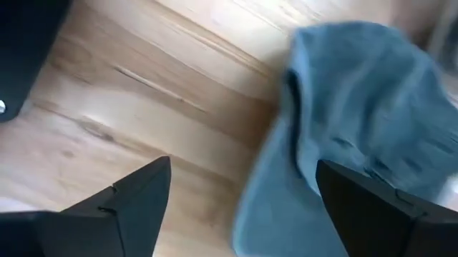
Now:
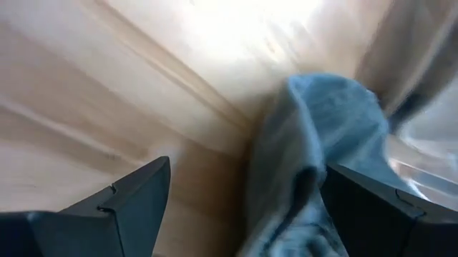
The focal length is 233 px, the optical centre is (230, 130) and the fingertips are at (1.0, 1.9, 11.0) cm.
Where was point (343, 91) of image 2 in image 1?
[360, 33]
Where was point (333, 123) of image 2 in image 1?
[354, 64]
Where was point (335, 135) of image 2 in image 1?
[358, 75]
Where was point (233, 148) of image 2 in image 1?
[264, 94]
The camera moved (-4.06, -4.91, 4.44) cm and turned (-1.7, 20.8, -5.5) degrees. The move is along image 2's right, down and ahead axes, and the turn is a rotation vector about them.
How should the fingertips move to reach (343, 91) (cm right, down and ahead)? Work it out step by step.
In image 1: (360, 33)
Lens distortion: small
Corrected for the turn = (360, 33) rotated by (1.7, -20.8, 5.5) degrees = (273, 45)
Disparity in x = 273 - 343 = -70 px
Pixels from centre = 273 - 230 = 43 px
Depth = (focal length · move right - pixels from centre · move ahead) / disparity = (233 · (-4.06) - 43 · 4.44) / (-70) = (-945.98 - 190.92) / (-70) = -1136.9 / (-70) = 16.2 cm
Right of the camera = (x - centre x) · depth / focal length = (343 - 230) · 16.2 / 233 = 7.9 cm
Down from the camera = (y - centre y) · depth / focal length = (91 - 130) · 16.2 / 233 = -2.7 cm
Offset = (right, down, depth) - fingertips = (7.9, -2.7, 16.2) - (1.0, 1.9, 11.0) = (6.9, -4.6, 5.2) cm
Between the fingers? no
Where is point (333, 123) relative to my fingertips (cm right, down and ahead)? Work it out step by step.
In image 1: (354, 64)
Lens distortion: small
Corrected for the turn = (354, 64) rotated by (1.7, -20.8, 5.5) degrees = (265, 72)
Disparity in x = 265 - 333 = -68 px
Pixels from centre = 265 - 230 = 35 px
Depth = (focal length · move right - pixels from centre · move ahead) / disparity = (233 · (-4.06) - 35 · 4.44) / (-68) = (-945.98 - 155.4) / (-68) = -1101.38 / (-68) = 16.2 cm
Right of the camera = (x - centre x) · depth / focal length = (333 - 230) · 16.2 / 233 = 7.2 cm
Down from the camera = (y - centre y) · depth / focal length = (123 - 130) · 16.2 / 233 = -0.5 cm
Offset = (right, down, depth) - fingertips = (7.2, -0.5, 16.2) - (1.0, 1.9, 11.0) = (6.2, -2.4, 5.2) cm
Between the fingers? no
